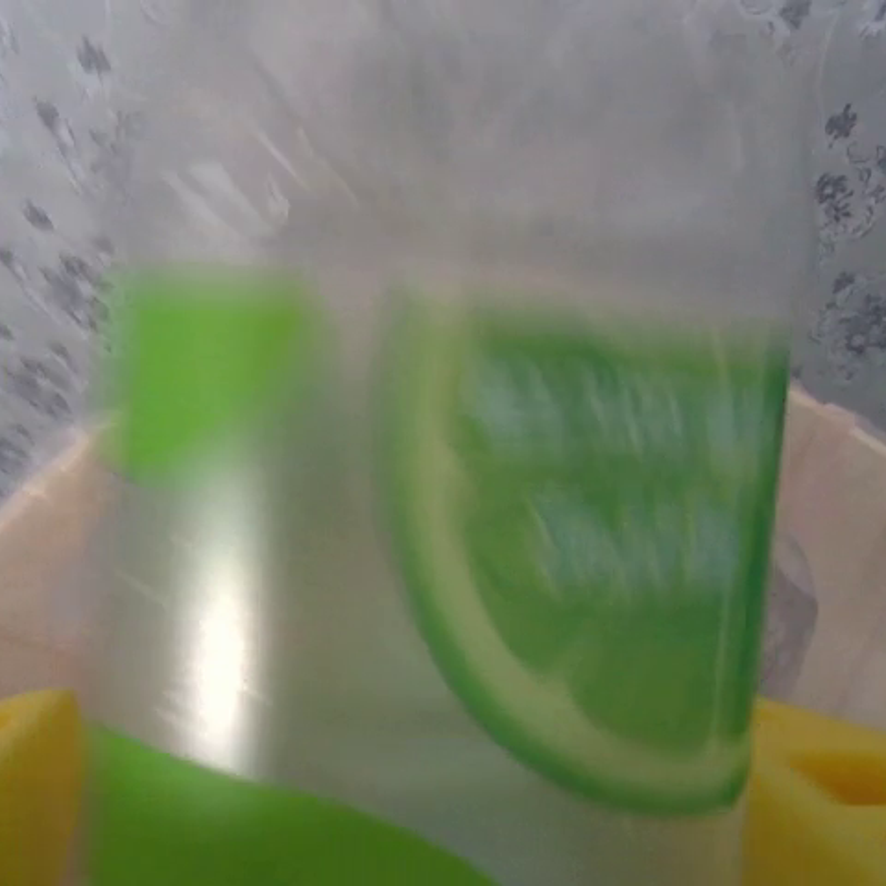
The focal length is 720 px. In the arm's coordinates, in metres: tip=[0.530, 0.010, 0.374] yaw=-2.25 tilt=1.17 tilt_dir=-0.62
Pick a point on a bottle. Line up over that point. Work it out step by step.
Bottle: at (497, 600)
Where the gripper would land: (357, 716)
Offset right in the picture ≈ 0.017 m
Offset up in the picture ≈ -0.004 m
Picture right, in the arm's axes = (cos(yaw), sin(yaw)) = (cos(-2.25), sin(-2.25)) = (-0.628, -0.778)
Picture up, in the arm's axes = (-sin(yaw), cos(yaw)) = (0.778, -0.628)
Move = offset right × picture right + offset up × picture up = 0.017 × (-0.628, -0.778) + (-0.004) × (0.778, -0.628) = (-0.014, -0.011) m
Target = tip + move = (0.530, 0.010) + (-0.014, -0.011) = (0.516, -0.001) m
Length of the move = √((-0.014)² + (-0.011)²) = 0.018 m
Lined up before moving (within 0.02 m)? 0.018 < 0.02, so yes
